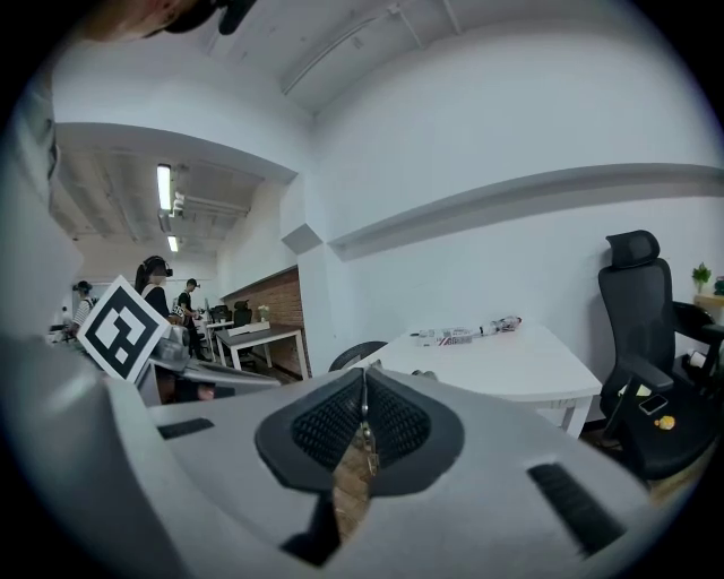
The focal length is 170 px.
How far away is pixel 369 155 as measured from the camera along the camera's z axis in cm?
106.2

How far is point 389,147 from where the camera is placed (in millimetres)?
962

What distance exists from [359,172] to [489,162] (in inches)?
33.50

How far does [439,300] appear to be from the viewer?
3.210 feet

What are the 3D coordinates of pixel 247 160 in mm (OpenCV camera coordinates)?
(-919, -998, 1023)

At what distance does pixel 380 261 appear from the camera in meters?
1.222

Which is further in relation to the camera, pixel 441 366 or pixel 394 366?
pixel 394 366

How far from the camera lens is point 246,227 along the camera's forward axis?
2852mm

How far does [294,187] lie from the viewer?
1.331 m

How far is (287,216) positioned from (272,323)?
1.530 meters

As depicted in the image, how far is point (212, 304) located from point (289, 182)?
18.445 feet

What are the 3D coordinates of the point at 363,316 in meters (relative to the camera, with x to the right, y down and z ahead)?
(0.008, 0.244, 1.324)

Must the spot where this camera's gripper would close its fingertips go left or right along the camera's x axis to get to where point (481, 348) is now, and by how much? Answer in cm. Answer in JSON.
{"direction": "right", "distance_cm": 50.0}

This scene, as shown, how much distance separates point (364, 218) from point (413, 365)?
922mm

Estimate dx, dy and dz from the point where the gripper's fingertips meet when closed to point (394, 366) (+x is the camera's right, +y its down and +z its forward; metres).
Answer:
(0.128, 0.261, 0.503)

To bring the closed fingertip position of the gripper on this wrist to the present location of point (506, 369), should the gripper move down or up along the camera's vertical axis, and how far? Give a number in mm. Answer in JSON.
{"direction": "down", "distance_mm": 209}

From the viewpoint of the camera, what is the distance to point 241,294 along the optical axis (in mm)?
3323

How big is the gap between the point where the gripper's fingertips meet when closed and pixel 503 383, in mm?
502

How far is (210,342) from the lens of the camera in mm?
2746

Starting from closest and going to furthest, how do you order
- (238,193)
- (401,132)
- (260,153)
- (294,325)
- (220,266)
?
(401,132), (260,153), (294,325), (238,193), (220,266)

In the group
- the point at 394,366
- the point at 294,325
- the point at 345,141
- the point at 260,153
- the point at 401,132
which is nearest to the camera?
the point at 394,366

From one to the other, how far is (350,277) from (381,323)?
1.507 feet

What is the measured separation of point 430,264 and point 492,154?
2.322 ft

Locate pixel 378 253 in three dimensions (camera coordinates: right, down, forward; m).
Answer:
(0.116, -0.229, 1.235)

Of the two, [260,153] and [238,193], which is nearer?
[260,153]

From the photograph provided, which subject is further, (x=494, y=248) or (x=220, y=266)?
(x=220, y=266)

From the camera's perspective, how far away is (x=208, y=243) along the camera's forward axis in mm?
4325
